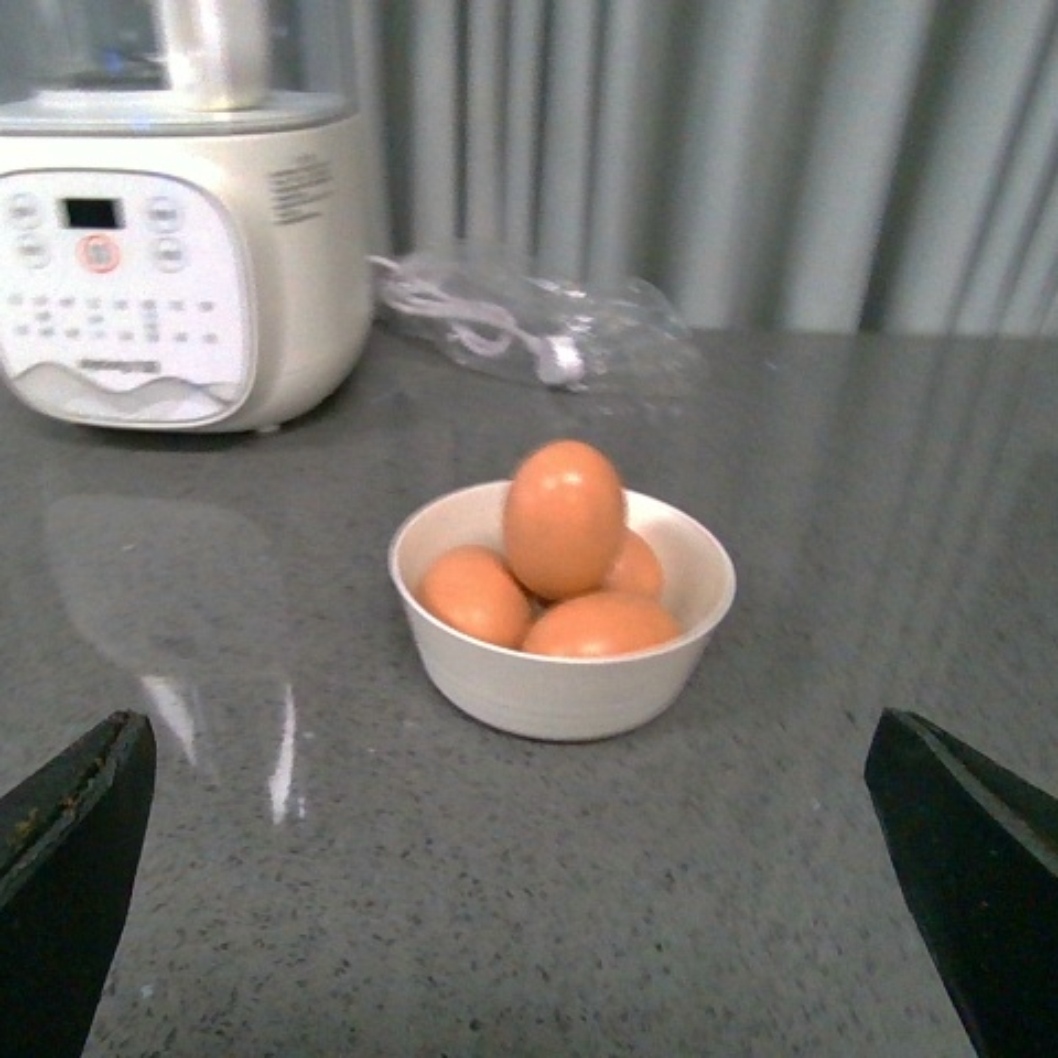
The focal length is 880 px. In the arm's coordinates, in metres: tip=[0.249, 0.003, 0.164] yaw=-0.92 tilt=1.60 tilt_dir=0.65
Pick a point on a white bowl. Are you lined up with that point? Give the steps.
White bowl: pixel (565, 666)
Where the gripper would land if lowered straight down: below the picture
Error right in the picture ≈ 0.030 m
Error up in the picture ≈ 0.137 m
Picture right, in the arm's axes = (cos(yaw), sin(yaw)) = (cos(-0.92), sin(-0.92)) = (0.606, -0.796)
Picture up, in the arm's axes = (-sin(yaw), cos(yaw)) = (0.796, 0.606)
Move = error right × picture right + error up × picture up = 0.030 × (0.606, -0.796) + 0.137 × (0.796, 0.606) = (0.127, 0.059) m
New position = tip + move = (0.249, 0.003) + (0.127, 0.059) = (0.376, 0.062) m
Length of the move = √(0.127² + 0.059²) = 0.140 m
Lined up (within 0.02 m)? 0.140 ≥ 0.02, so no
